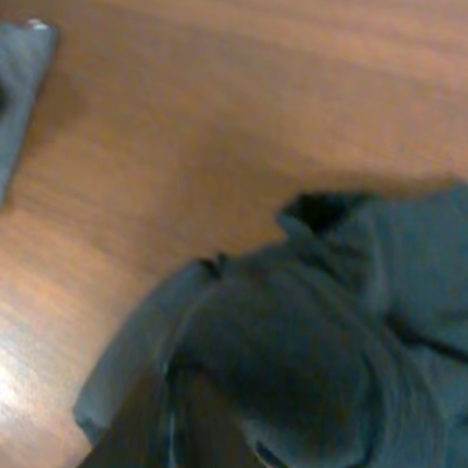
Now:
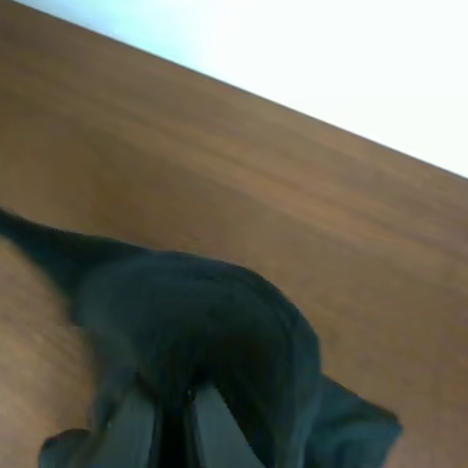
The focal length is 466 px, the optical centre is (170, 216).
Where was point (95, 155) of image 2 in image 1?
[227, 64]
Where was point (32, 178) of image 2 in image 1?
[156, 103]
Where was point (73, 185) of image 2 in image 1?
[206, 104]
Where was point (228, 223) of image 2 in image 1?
[417, 125]
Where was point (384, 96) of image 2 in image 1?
out of view
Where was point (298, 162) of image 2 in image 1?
out of view
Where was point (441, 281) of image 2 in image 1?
out of view
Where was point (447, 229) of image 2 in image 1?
out of view
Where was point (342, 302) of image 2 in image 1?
out of view
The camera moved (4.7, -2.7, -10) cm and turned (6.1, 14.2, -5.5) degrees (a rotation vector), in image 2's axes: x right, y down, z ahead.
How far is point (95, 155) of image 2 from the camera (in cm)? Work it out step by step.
Match in image 1: (227, 64)
Lens distortion: small
Corrected for the turn = (227, 64) rotated by (-6.1, -14.2, 5.5) degrees = (123, 118)
Parallax in y = 118 - 155 = -37 px
Pixels from centre = 118 - 216 = -98 px
Depth = (focal length * move down - pixels from centre * move ahead) / parallax = (466 * (-2.7) - (-98) * (-10)) / (-37) = (-1258.2 - 980) / (-37) = -2238.2 / (-37) = 60.5 cm
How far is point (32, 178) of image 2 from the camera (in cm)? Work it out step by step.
Match in image 1: (156, 103)
Lens distortion: small
Corrected for the turn = (156, 103) rotated by (-6.1, -14.2, 5.5) degrees = (48, 145)
Parallax in y = 145 - 178 = -33 px
Pixels from centre = 145 - 216 = -71 px
Depth = (focal length * move down - pixels from centre * move ahead) / parallax = (466 * (-2.7) - (-71) * (-10)) / (-33) = (-1258.2 - 710) / (-33) = -1968.2 / (-33) = 59.6 cm
